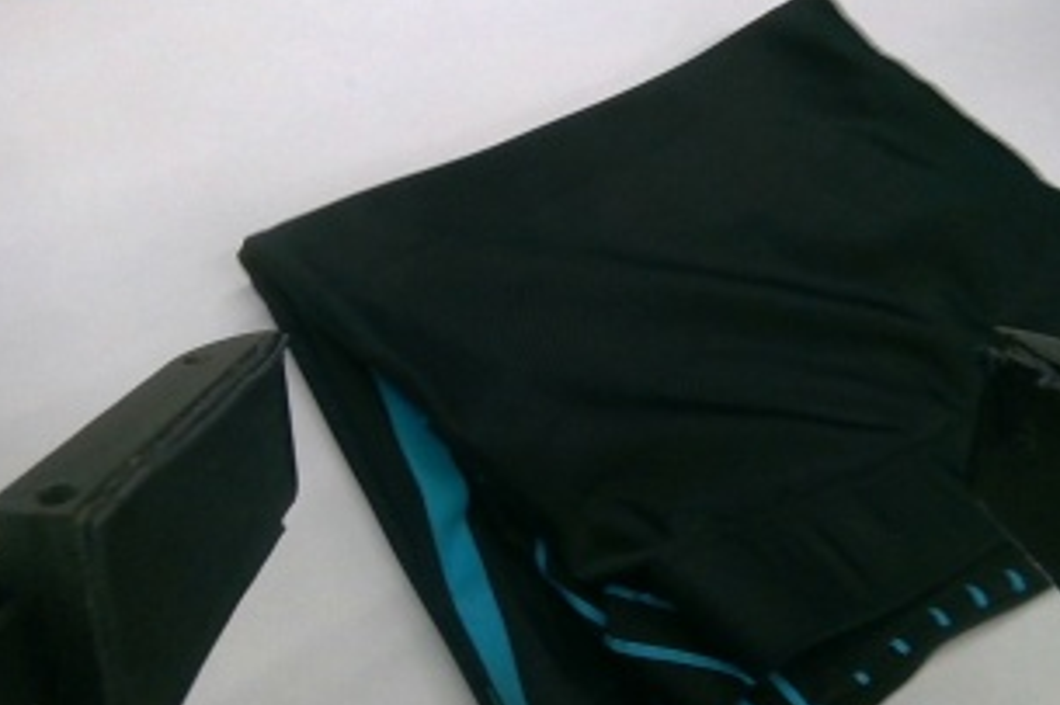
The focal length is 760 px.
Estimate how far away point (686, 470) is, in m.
0.151
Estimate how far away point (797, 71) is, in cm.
22.5
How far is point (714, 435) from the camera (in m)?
0.158
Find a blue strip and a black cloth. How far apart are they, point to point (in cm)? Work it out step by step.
Blue strip: at (425, 456), depth ≈ 15.8 cm
Black cloth: at (679, 300), depth ≈ 18.1 cm
Gap across the image ≈ 6.6 cm
Depth gap = 18.1 - 15.8 = 2.3 cm
Distance = √(gap across the image² + depth gap²) = √(6.6² + 2.3²) = 7.0 cm
